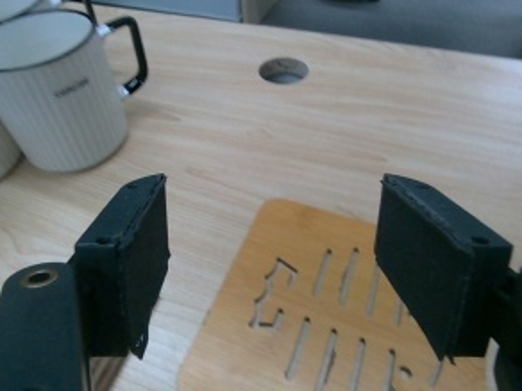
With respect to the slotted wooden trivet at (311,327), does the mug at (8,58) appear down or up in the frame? up
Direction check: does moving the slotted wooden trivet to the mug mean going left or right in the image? left
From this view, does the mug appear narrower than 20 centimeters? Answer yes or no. yes
